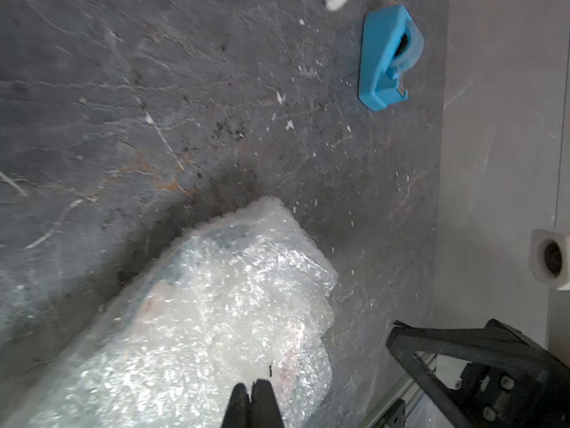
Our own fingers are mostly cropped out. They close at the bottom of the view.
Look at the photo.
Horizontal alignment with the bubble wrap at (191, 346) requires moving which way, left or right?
Left.
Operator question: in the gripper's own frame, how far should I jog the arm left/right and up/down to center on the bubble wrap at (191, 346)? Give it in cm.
Left by 3 centimeters, down by 5 centimeters.
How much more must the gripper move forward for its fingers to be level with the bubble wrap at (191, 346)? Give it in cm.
7 centimeters.
